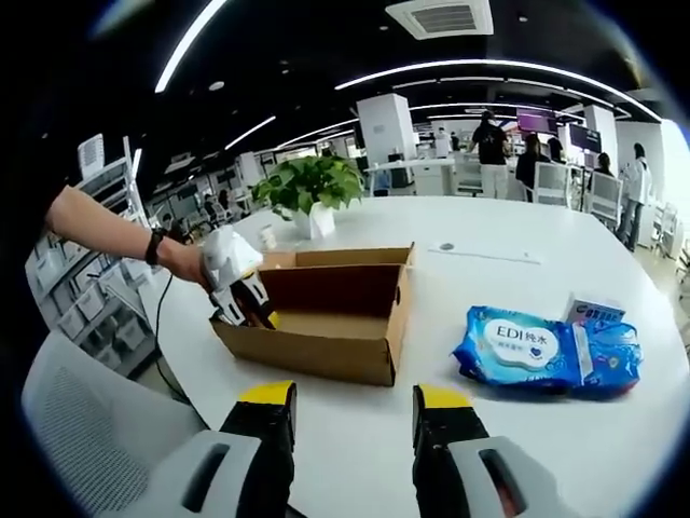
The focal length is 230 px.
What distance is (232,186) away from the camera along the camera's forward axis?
5.37 m

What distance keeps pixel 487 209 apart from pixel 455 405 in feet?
2.92

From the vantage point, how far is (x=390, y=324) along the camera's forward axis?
23.9 cm

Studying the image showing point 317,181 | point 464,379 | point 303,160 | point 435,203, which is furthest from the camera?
point 435,203

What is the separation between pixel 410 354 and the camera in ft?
0.99

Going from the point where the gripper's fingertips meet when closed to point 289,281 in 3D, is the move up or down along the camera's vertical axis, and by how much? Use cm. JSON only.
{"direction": "up", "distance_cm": 5.1}

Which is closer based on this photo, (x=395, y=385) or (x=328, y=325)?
(x=395, y=385)

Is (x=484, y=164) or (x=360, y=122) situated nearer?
(x=484, y=164)

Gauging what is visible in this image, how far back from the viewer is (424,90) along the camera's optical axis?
13.495 ft

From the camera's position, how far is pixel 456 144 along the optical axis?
4.90m

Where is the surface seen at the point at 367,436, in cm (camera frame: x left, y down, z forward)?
(-1.4, 17.5, 21.0)

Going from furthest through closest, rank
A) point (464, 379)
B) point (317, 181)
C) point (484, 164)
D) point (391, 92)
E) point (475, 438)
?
1. point (391, 92)
2. point (484, 164)
3. point (317, 181)
4. point (464, 379)
5. point (475, 438)

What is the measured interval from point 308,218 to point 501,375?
27.66 inches

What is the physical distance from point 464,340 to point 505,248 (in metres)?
0.38

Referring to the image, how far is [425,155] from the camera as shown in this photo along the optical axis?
457.1cm

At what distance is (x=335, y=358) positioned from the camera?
10.24 inches

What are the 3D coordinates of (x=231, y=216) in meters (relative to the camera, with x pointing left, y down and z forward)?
(2.924, -1.486, 4.719)

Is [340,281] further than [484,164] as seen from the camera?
No

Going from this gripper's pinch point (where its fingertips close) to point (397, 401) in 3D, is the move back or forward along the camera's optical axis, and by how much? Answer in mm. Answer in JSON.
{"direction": "forward", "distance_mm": 114}

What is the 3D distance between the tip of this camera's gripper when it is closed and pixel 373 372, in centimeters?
13.9

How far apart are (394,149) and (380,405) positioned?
5725 mm

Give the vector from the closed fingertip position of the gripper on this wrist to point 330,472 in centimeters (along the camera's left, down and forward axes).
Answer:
(3.7, 14.8, 4.8)

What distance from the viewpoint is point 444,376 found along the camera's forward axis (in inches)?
10.08

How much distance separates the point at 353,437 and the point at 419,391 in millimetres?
173

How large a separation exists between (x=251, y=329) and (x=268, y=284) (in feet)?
0.58

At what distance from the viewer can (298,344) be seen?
0.27 m

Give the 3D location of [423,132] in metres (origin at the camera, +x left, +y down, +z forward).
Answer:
(-1.949, -4.160, 5.298)
